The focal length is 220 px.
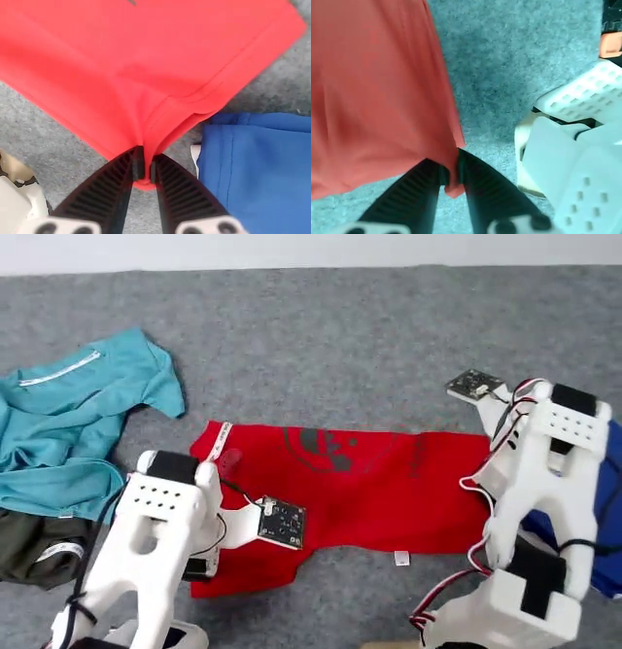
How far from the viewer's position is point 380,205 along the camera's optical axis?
8.6 centimetres

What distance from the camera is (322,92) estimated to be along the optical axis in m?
0.131

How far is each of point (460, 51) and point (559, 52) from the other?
7.3cm

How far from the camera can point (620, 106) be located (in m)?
0.179

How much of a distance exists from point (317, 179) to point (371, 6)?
0.109 meters

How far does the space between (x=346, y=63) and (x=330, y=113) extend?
32mm

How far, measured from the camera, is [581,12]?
15.5 centimetres

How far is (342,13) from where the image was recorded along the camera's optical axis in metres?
0.118

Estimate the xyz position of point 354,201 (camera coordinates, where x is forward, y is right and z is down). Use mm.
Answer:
(183, -91, 68)

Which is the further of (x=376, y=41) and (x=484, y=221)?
(x=376, y=41)

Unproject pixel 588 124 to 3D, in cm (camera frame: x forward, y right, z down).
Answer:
(18.7, 10.1, 0.6)

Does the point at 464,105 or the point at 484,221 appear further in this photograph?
the point at 464,105

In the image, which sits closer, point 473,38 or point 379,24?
point 379,24

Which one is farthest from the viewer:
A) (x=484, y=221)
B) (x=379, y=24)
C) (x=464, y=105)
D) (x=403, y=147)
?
(x=464, y=105)

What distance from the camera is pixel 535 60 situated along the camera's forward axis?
0.536ft

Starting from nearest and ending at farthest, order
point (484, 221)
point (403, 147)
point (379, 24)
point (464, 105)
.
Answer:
point (484, 221), point (379, 24), point (403, 147), point (464, 105)

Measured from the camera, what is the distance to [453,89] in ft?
0.525

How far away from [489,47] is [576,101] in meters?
0.080

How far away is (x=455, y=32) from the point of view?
14.5cm

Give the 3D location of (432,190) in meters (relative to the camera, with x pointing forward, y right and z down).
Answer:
(0.099, -0.015, 0.032)

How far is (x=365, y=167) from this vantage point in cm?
14.7

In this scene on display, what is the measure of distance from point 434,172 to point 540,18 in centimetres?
12.0

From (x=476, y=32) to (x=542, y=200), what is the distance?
18.1 cm
